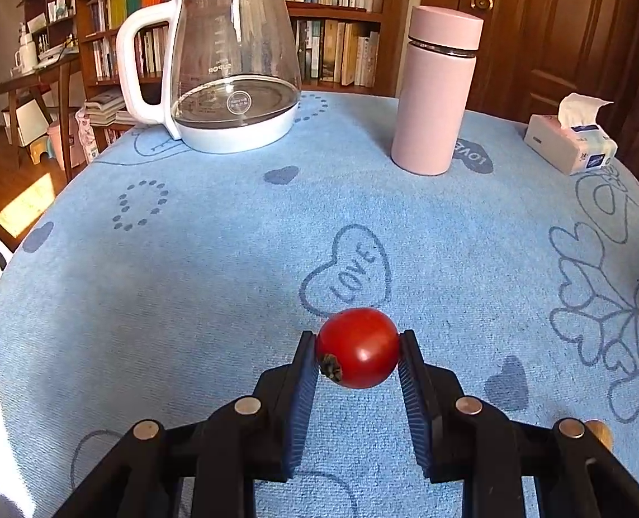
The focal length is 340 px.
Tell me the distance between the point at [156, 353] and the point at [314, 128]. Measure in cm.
30.3 cm
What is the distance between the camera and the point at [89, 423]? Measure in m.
0.145 m
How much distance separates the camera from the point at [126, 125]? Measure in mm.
1513 mm
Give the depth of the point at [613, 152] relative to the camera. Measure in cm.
34.9 cm
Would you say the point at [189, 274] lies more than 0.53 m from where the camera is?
No
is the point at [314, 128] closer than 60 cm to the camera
Yes
